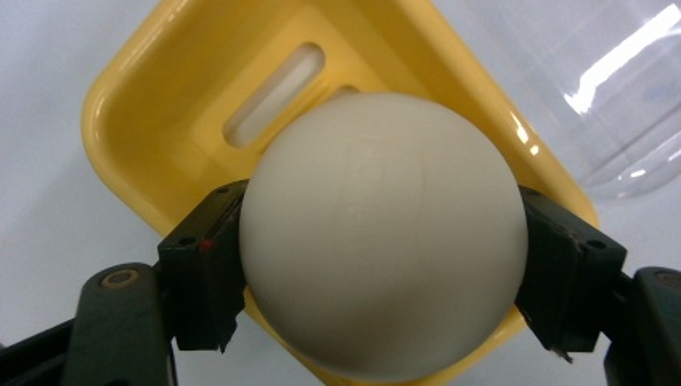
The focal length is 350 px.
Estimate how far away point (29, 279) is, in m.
0.140
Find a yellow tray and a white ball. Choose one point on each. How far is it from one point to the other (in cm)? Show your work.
Yellow tray: pixel (206, 50), depth: about 9.6 cm
White ball: pixel (384, 229), depth: about 6.9 cm
Offset across the image: about 6.5 cm
Depth offset = 9.6 - 6.9 = 2.7 cm
Straight-line distance = sqrt(offset across the image^2 + depth offset^2) = sqrt(6.5^2 + 2.7^2) = 7.0 cm
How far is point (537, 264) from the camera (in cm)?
7.6
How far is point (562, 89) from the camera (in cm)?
12.1
